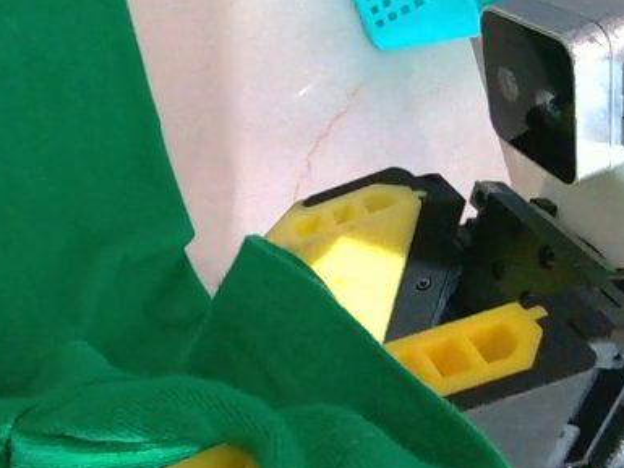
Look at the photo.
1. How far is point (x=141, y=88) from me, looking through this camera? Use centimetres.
Approximately 33.1 centimetres.
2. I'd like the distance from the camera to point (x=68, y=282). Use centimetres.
The camera is 27.9 centimetres from point (x=68, y=282).
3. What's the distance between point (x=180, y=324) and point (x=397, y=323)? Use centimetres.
About 13.2 centimetres apart.
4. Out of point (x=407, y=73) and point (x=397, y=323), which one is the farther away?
Point (x=407, y=73) lies farther out.
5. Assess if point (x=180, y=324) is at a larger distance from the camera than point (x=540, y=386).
yes
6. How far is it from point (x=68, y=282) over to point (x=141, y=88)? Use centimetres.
11.3 centimetres or so.
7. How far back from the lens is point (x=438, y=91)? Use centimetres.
It's 56.0 centimetres away.
